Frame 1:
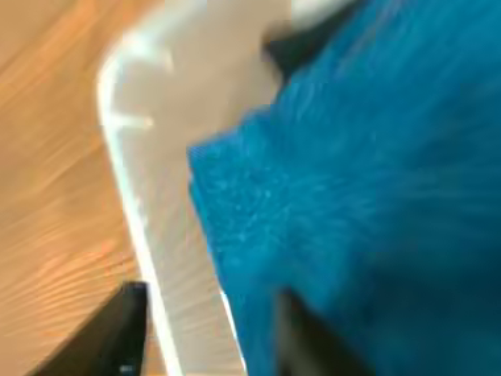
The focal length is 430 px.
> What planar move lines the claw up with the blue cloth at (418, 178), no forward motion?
right by 57 mm, then up by 15 mm
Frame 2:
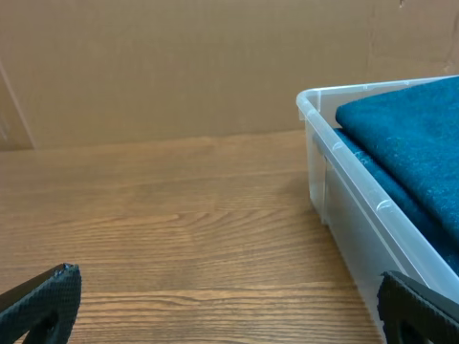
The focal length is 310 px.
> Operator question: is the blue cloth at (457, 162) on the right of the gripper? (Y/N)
Y
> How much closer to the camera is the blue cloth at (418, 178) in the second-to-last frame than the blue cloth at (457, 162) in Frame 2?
98 mm
